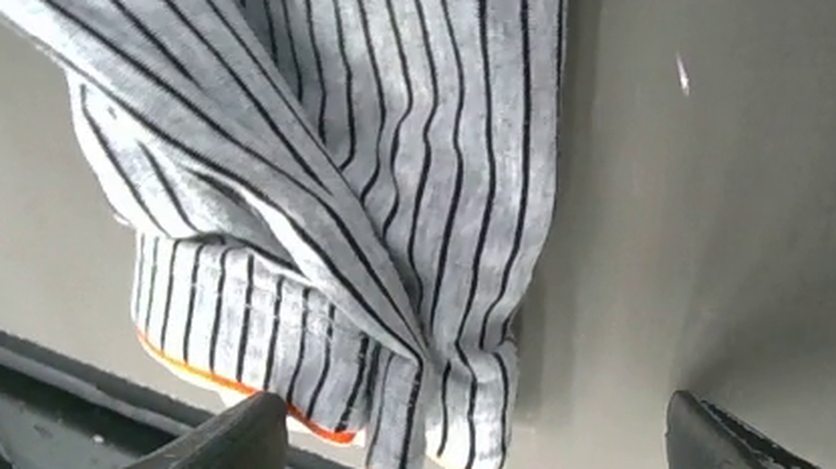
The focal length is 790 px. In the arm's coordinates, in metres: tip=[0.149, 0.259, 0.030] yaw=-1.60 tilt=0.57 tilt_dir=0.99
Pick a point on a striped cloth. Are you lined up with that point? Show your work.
Striped cloth: pixel (297, 11)
Going straight down, the gripper lands at: (479, 403)
Error right in the picture ≈ -0.037 m
Error up in the picture ≈ 0.066 m
Picture right, in the arm's axes = (cos(yaw), sin(yaw)) = (cos(-1.60), sin(-1.60)) = (-0.029, -1.000)
Picture up, in the arm's axes = (-sin(yaw), cos(yaw)) = (1.000, -0.029)
Move = error right × picture right + error up × picture up = -0.037 × (-0.029, -1.000) + 0.066 × (1.000, -0.029) = (0.067, 0.035) m
Target = tip + move = (0.149, 0.259) + (0.067, 0.035) = (0.216, 0.294) m
Length of the move = √(0.067² + 0.035²) = 0.076 m
Lined up (within 0.02 m)? 0.076 ≥ 0.02, so no
